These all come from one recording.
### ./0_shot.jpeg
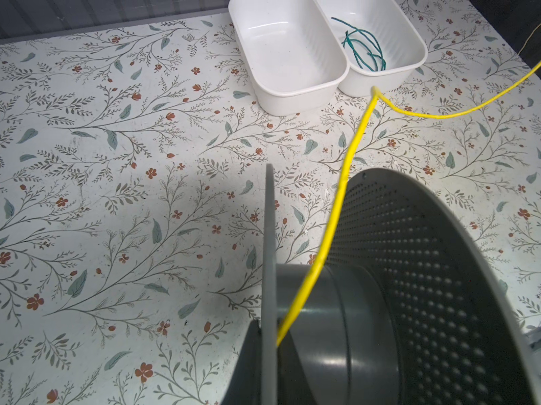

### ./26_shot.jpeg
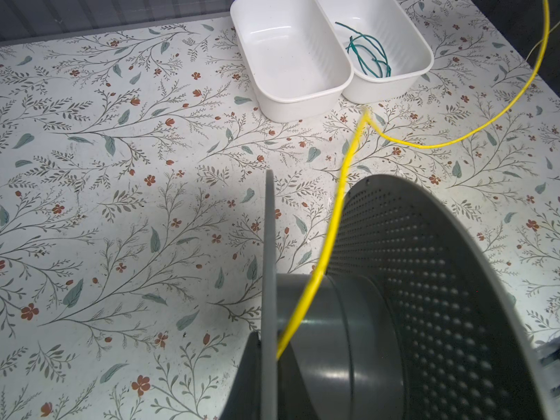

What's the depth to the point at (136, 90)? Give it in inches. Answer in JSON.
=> {"estimate_in": 15.9}
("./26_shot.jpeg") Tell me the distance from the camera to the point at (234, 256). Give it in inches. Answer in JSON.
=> {"estimate_in": 12.8}
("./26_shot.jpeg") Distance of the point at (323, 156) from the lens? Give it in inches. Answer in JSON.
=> {"estimate_in": 15.9}
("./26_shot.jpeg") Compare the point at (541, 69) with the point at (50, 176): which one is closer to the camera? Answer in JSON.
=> {"estimate": "point at (50, 176)"}
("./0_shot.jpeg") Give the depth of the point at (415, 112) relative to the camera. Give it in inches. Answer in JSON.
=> {"estimate_in": 17.4}
